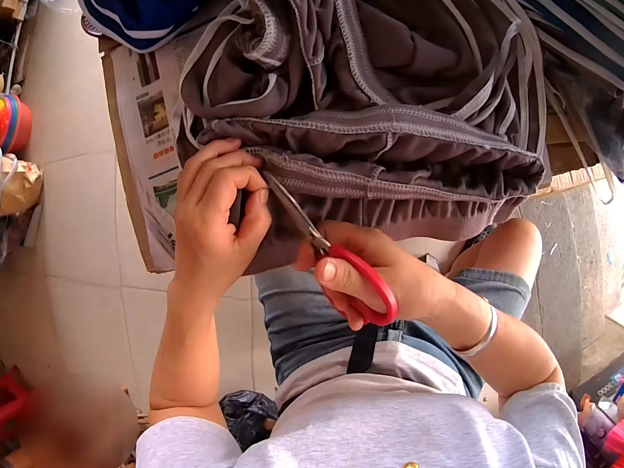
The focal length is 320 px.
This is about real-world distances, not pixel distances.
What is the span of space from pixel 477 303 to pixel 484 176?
0.11m

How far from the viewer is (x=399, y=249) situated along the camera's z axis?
0.24 m

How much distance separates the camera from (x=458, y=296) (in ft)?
0.77

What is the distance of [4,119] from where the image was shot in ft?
2.83

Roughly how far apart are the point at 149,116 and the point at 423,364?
0.46 metres

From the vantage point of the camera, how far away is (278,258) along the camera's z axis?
11.23 inches

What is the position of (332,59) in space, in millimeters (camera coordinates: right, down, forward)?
(21, -135, 221)

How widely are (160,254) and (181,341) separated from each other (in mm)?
89

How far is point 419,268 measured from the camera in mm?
232

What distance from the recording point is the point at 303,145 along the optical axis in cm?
24.2

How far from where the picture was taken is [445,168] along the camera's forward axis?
9.92 inches

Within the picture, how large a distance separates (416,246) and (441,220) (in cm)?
76.5

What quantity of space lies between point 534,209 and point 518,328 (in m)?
0.98

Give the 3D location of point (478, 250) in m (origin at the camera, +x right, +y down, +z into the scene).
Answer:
(0.370, 0.034, 0.636)

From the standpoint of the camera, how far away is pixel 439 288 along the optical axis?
0.759 ft

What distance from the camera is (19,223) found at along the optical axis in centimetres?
107.8

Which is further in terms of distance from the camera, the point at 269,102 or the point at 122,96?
the point at 122,96

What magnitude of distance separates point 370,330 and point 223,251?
0.977 ft

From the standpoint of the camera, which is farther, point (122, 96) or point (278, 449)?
point (122, 96)

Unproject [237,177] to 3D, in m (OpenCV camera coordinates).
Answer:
(-0.053, -0.041, 0.221)
